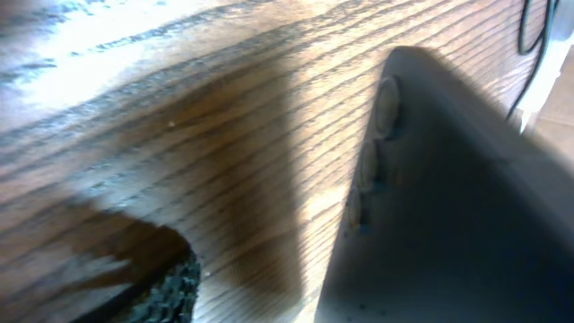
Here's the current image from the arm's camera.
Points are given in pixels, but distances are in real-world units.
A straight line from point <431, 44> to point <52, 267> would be 7.4 inches long.
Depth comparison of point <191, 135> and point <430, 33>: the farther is point <430, 33>.
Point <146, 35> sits 2.5 inches from the camera.
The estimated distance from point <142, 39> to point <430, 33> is 5.9 inches.
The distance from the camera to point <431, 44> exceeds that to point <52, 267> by 3.7 inches.
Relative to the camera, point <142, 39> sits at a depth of 2.5 inches.
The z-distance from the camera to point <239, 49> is 3.2 inches.
